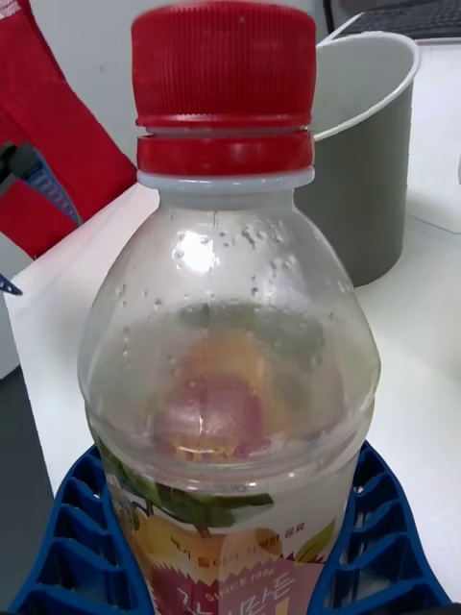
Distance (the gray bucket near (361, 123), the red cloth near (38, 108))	0.73 m
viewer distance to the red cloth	0.77 m
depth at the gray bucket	0.31 m
